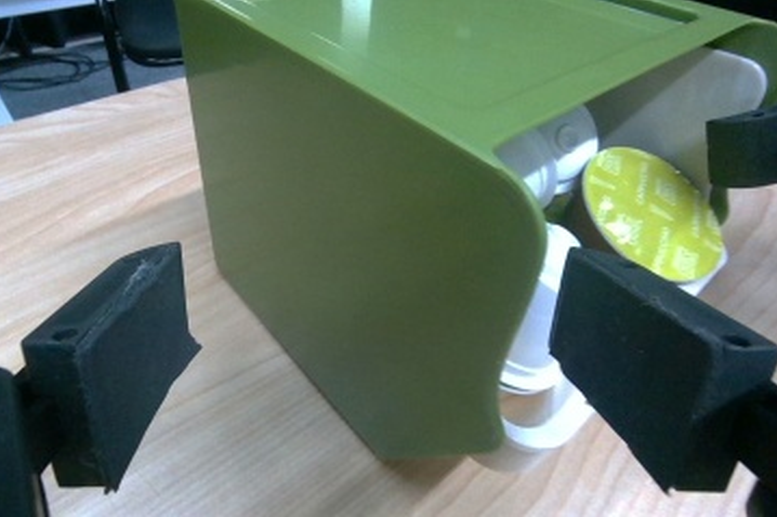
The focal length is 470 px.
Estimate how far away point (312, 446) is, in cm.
17.3
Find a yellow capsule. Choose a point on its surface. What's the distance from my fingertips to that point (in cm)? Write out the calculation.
Where the fingertips would meet: at (367, 289), depth ≈ 11.4 cm
Yellow capsule: at (652, 210), depth ≈ 15.8 cm
Ahead = object depth − fingertip depth = 15.8 − 11.4 = 4.4 cm
Right of the fingertips ≈ 10.1 cm
Down from the fingertips ≈ -2.3 cm
Straight-line distance = √(ahead² + right² + down²) = √(4.4² + 10.1² + (-2.3)²) = 11.3 cm
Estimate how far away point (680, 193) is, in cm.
16.6
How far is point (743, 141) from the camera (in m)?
0.143
